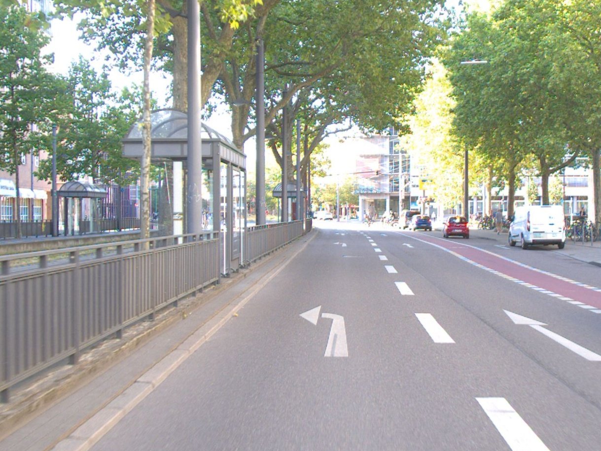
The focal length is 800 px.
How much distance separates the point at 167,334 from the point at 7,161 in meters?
33.9

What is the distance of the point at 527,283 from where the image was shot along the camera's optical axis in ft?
62.2

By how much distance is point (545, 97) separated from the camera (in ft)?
163

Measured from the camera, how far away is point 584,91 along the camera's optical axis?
4753cm

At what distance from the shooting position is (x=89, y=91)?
5254 cm

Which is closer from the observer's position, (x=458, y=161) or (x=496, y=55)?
(x=496, y=55)

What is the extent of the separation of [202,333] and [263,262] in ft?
41.1

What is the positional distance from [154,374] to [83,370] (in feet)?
2.61

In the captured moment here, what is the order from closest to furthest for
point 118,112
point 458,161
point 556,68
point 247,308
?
point 247,308 → point 556,68 → point 118,112 → point 458,161

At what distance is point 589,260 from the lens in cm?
2926

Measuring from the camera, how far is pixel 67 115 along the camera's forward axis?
174ft

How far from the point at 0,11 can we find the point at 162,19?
2.33m

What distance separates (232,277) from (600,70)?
36.6 meters

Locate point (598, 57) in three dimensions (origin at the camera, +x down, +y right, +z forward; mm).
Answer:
(-9155, 17080, 44450)

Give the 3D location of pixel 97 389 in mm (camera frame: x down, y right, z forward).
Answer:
(1313, -1704, 6857)

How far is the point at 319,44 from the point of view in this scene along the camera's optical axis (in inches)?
1431

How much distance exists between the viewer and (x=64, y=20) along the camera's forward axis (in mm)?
13206

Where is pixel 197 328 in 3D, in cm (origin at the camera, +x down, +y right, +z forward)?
(127, -131, 1036)

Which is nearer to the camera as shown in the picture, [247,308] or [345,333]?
[345,333]

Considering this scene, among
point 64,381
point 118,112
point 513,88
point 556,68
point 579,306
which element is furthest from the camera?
point 118,112

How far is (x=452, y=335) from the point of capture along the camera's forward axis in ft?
34.6

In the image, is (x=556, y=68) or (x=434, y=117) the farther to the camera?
(x=434, y=117)

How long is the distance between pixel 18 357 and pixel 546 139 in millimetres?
37980
